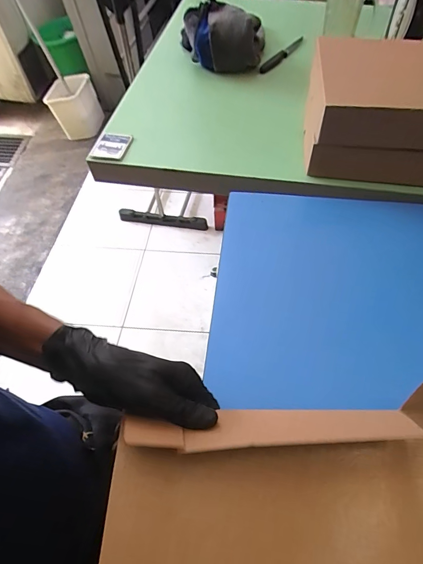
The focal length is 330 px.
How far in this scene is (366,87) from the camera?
2.309ft

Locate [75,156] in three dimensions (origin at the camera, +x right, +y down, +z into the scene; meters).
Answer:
(-0.690, -0.618, 1.984)

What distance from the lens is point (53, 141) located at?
210.9 cm

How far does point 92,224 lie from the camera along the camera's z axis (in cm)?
166.1

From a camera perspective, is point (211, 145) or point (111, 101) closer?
point (211, 145)

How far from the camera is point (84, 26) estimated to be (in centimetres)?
183.8

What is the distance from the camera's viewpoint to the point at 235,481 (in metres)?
0.26

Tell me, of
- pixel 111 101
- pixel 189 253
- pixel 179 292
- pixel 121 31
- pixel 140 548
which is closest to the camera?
pixel 140 548

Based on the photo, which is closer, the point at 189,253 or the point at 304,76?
the point at 304,76

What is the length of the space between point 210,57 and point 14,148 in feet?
5.77

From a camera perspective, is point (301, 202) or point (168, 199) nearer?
point (301, 202)

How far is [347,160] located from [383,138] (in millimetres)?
55

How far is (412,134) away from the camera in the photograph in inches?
19.19

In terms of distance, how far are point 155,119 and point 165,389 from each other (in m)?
1.28

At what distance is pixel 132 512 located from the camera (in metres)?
0.24

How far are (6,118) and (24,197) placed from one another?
0.67 meters

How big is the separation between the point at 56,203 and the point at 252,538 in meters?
1.77

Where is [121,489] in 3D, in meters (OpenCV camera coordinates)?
(-0.072, 0.169, 0.247)

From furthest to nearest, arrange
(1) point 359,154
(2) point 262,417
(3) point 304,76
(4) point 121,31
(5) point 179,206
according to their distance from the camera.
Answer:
1. (5) point 179,206
2. (4) point 121,31
3. (3) point 304,76
4. (1) point 359,154
5. (2) point 262,417

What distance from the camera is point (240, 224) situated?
59.4 cm

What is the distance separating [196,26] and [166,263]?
2.772 ft

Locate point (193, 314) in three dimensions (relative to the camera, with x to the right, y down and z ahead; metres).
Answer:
(-0.062, 0.142, 1.278)

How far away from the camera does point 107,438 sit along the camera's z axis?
1.474ft
